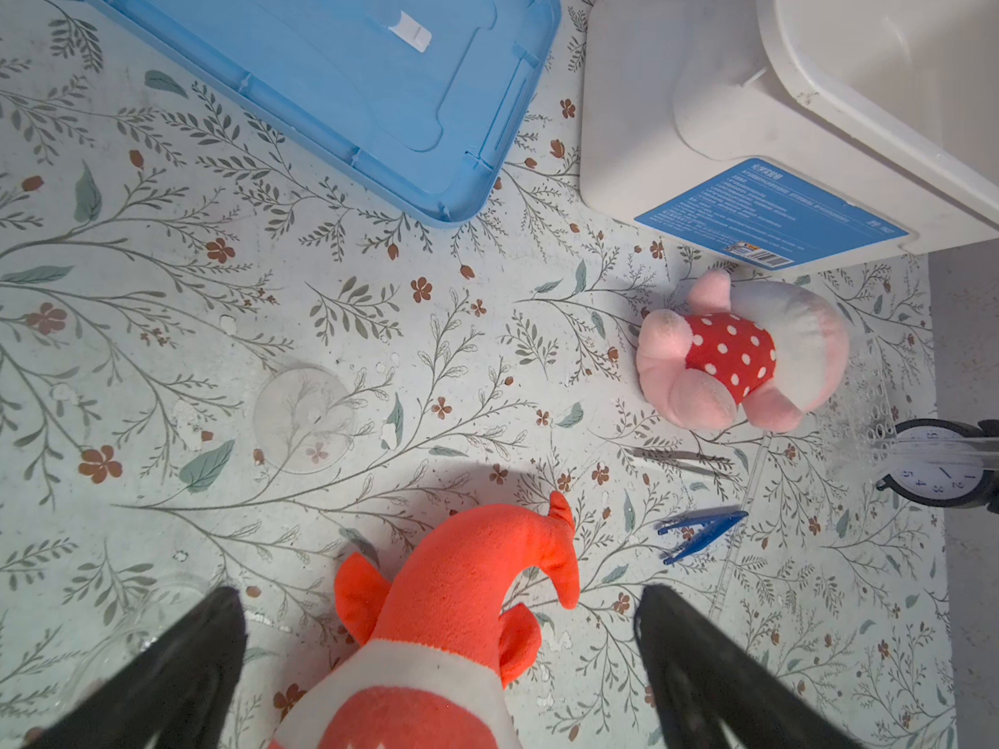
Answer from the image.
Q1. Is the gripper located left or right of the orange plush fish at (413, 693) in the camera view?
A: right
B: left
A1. A

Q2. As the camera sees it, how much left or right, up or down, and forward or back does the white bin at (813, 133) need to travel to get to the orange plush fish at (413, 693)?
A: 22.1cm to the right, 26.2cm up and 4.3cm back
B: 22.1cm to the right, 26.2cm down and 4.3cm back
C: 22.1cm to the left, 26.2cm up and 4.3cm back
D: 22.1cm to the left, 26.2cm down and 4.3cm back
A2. D

